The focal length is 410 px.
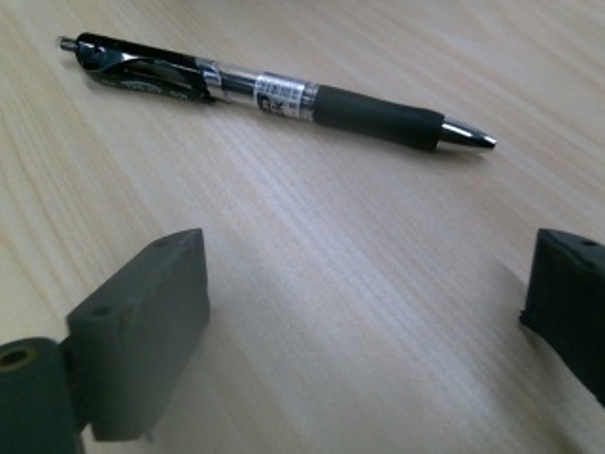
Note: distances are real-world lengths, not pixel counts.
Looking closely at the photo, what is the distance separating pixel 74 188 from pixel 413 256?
4.03 inches

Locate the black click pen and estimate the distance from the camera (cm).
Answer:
[273,91], 13.1 cm

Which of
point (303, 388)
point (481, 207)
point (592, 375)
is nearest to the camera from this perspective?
point (592, 375)

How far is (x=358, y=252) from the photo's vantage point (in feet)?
0.369

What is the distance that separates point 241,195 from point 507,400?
8.8 cm

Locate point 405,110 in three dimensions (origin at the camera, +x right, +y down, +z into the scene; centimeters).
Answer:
(3.1, -3.5, 12.2)

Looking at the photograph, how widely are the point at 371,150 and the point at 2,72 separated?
0.446 feet

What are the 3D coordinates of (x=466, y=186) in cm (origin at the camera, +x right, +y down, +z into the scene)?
(4.9, -1.2, 12.1)

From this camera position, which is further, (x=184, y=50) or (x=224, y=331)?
(x=184, y=50)

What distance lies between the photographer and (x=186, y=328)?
8.3 centimetres

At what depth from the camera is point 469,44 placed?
0.495 feet

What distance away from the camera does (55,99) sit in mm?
148

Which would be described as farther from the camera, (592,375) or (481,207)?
(481,207)

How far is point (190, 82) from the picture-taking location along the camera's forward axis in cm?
13.8

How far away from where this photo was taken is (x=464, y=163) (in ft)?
0.409

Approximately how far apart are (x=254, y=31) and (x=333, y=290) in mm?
110

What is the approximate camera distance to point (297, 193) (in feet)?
0.404

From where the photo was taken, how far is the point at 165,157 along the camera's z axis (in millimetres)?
132
